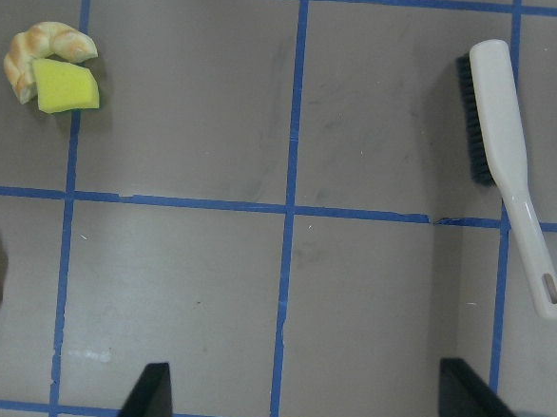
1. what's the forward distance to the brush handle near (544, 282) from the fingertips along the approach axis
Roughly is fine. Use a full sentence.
The axial distance from the jaws to the brush handle near (544, 282) is 10 inches.
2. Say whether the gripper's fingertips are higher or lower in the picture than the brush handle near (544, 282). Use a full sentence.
In the picture, the gripper's fingertips appear lower than the brush handle near (544, 282).
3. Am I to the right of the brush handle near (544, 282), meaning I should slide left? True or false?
False
